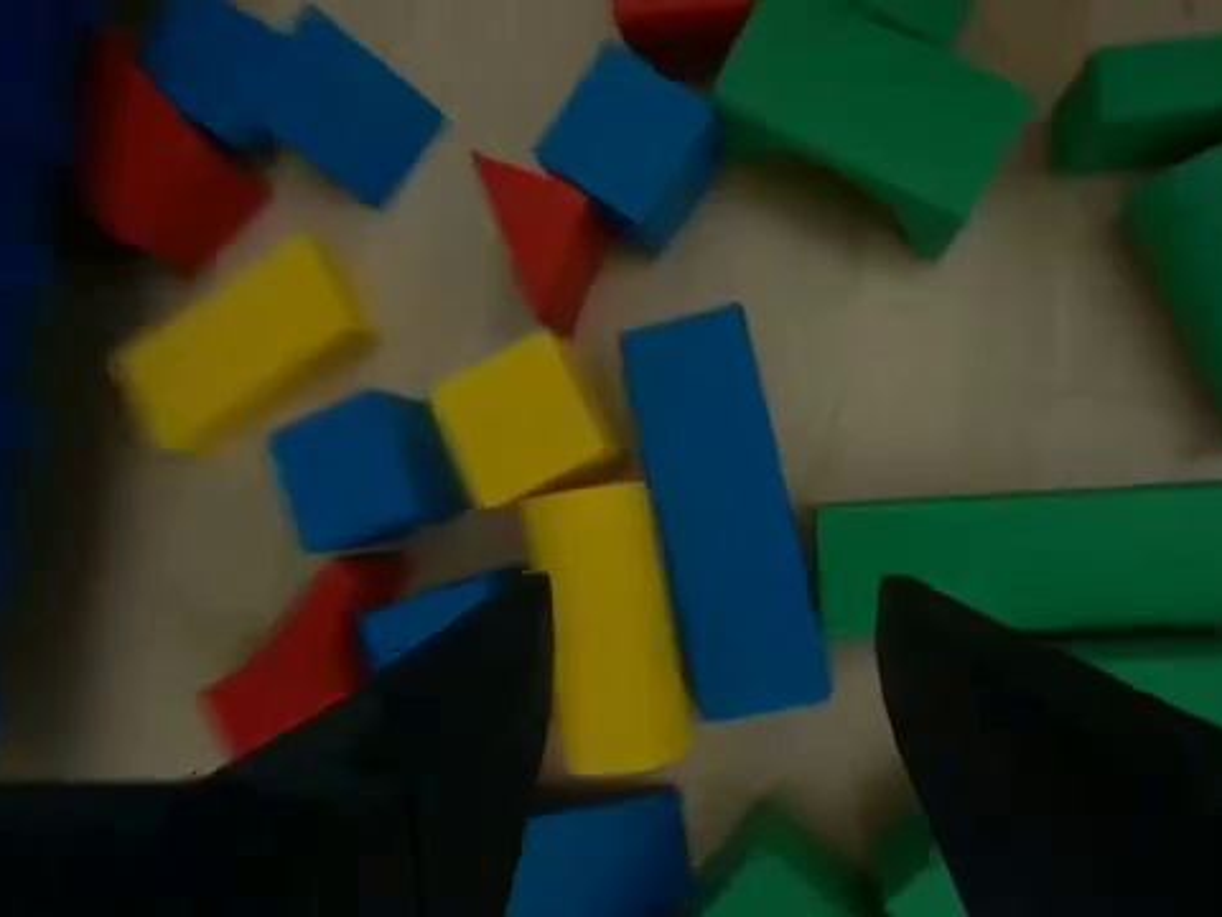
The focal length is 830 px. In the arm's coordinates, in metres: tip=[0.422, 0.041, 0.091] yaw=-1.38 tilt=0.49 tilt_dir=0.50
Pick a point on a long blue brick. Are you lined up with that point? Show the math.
Long blue brick: pixel (716, 510)
Spot straight below the gripper: (753, 591)
Offset right in the picture ≈ -0.008 m
Offset up in the picture ≈ 0.018 m
Picture right, in the arm's axes = (cos(yaw), sin(yaw)) = (cos(-1.38), sin(-1.38)) = (0.190, -0.982)
Picture up, in the arm's axes = (-sin(yaw), cos(yaw)) = (0.982, 0.190)
Move = offset right * picture right + offset up * picture up = -0.008 * (0.190, -0.982) + 0.018 * (0.982, 0.190) = (0.016, 0.011) m
Target = tip + move = (0.422, 0.041) + (0.016, 0.011) = (0.438, 0.052) m
Distance to move = sqrt(0.016^2 + 0.011^2) = 0.019 m
Lined up (within 0.02 m)? 0.019 < 0.02, so yes
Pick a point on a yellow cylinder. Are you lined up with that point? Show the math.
Yellow cylinder: pixel (604, 625)
Spot straight below the gripper: (753, 591)
Offset right in the picture ≈ -0.031 m
Offset up in the picture ≈ -0.007 m
Picture right, in the arm's axes = (cos(yaw), sin(yaw)) = (cos(-1.38), sin(-1.38)) = (0.190, -0.982)
Picture up, in the arm's axes = (-sin(yaw), cos(yaw)) = (0.982, 0.190)
Move = offset right * picture right + offset up * picture up = -0.031 * (0.190, -0.982) + (-0.007) * (0.982, 0.190) = (-0.013, 0.029) m
Target = tip + move = (0.422, 0.041) + (-0.013, 0.029) = (0.409, 0.070) m
Distance to move = sqrt((-0.013)^2 + 0.029^2) = 0.032 m
Lined up (within 0.02 m)? 0.032 >= 0.02, so no
